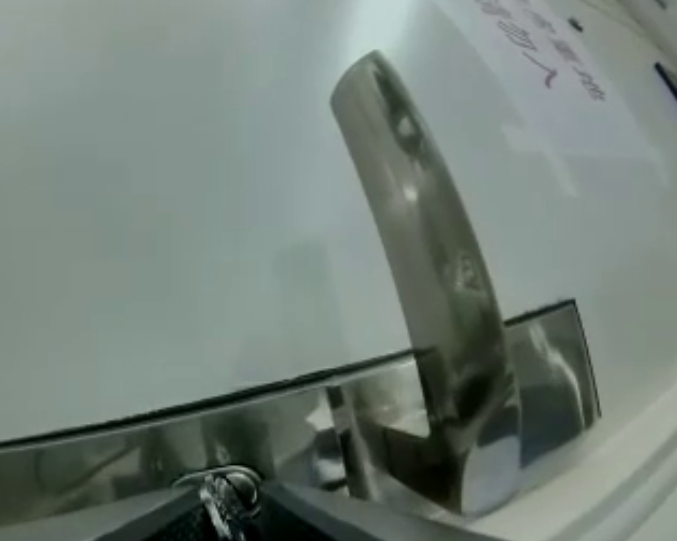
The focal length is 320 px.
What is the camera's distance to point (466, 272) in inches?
3.16

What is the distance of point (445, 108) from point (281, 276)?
153mm

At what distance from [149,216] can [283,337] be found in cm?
8.1

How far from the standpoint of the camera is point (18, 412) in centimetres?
8.2

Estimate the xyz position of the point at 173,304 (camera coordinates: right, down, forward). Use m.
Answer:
(-0.066, 0.013, 0.119)

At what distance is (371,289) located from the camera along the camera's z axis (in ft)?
0.48

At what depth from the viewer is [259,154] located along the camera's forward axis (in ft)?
0.51

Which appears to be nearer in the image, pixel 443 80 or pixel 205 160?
pixel 205 160

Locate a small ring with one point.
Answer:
(229, 501)

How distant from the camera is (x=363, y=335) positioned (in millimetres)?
138

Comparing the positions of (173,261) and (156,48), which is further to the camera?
(156,48)

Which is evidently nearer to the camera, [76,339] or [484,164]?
[76,339]

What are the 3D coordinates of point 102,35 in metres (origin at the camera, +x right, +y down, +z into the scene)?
(-0.144, -0.170, 0.163)

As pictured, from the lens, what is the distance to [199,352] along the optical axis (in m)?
0.12

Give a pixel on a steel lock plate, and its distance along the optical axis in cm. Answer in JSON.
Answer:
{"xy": [87, 453], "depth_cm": 8.4}

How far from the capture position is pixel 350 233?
6.00 inches

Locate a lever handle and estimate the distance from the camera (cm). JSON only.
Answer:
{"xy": [430, 261], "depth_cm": 8.3}

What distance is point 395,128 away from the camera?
0.294 feet

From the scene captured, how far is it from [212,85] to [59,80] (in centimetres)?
10.0
